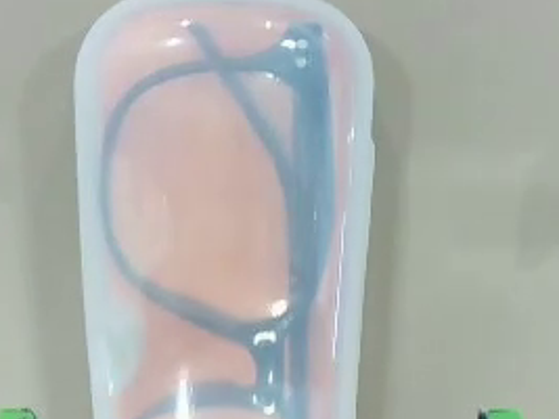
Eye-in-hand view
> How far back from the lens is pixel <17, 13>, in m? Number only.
0.165
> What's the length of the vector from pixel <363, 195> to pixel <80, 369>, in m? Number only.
0.085
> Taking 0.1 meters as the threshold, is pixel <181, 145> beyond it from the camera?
Yes
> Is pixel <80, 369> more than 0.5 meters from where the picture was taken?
No
